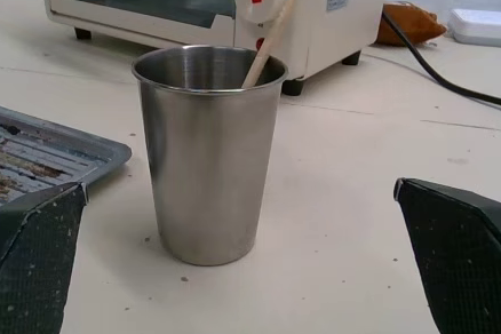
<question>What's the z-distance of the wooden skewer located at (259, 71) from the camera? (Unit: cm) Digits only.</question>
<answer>19.8</answer>
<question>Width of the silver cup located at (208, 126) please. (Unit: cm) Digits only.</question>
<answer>5.0</answer>
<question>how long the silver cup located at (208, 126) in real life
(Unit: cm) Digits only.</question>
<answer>9.9</answer>
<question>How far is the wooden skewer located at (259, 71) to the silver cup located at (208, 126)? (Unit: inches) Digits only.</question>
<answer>1.8</answer>
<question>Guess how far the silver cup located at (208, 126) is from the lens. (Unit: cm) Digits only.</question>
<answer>16.8</answer>
